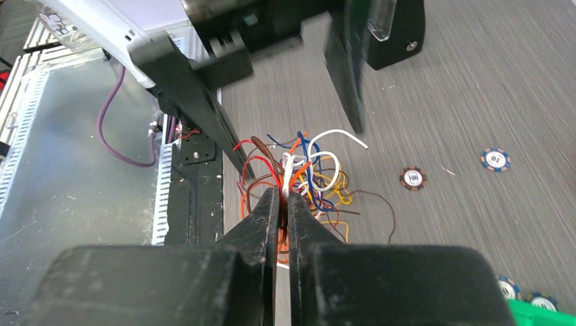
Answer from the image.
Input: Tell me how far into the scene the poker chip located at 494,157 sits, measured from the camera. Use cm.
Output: about 45.7 centimetres
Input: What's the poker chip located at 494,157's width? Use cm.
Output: about 4.1 centimetres
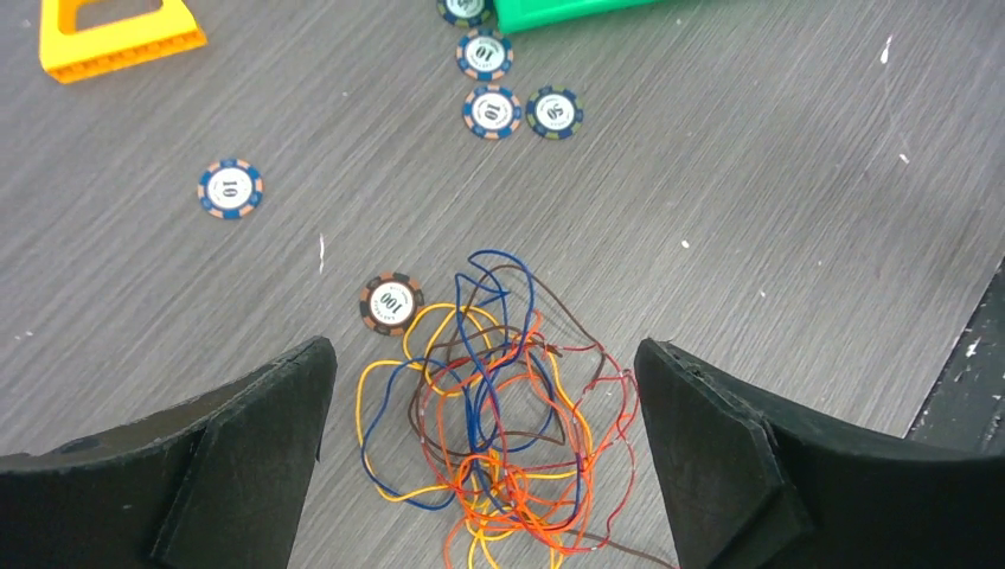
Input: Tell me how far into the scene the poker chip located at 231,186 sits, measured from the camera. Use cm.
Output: about 32.9 centimetres
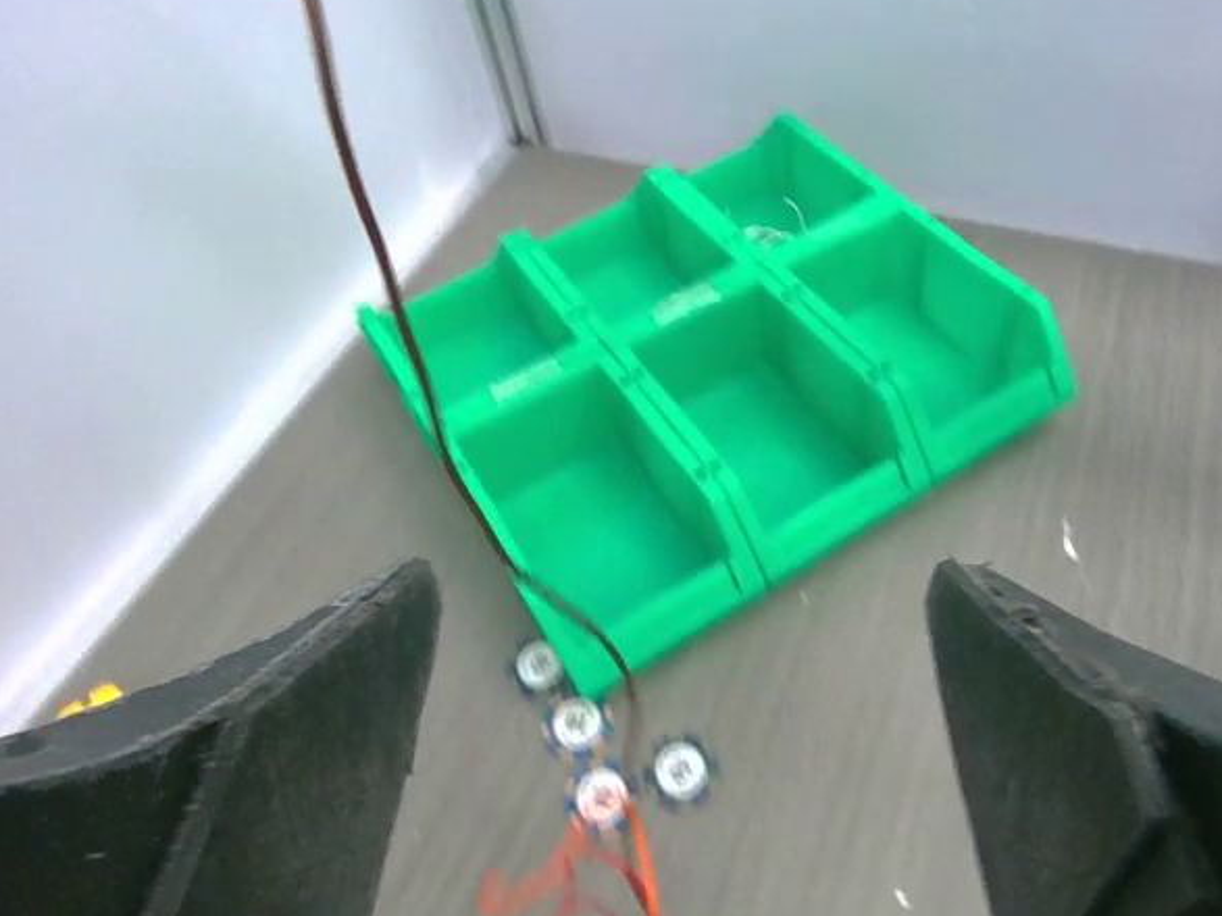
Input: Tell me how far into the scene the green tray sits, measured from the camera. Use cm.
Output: about 63.8 centimetres
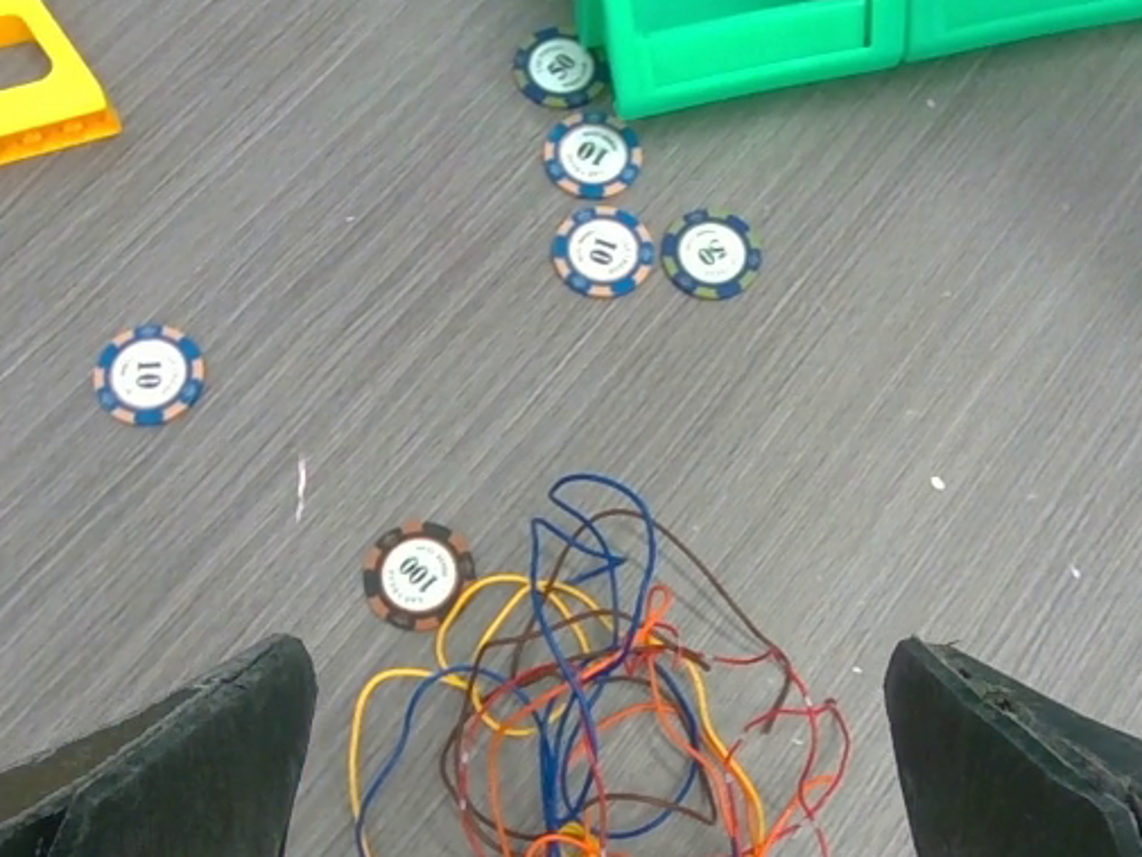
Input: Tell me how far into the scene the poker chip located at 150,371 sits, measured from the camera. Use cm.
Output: about 36.6 centimetres
